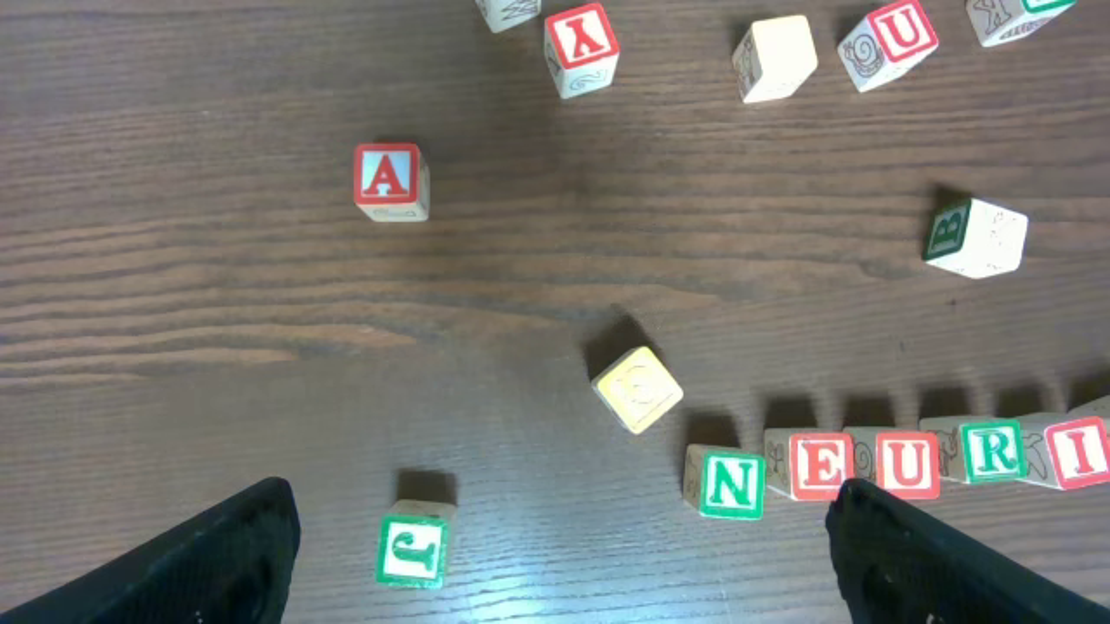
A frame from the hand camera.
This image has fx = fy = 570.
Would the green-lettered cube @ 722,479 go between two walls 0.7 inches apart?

no

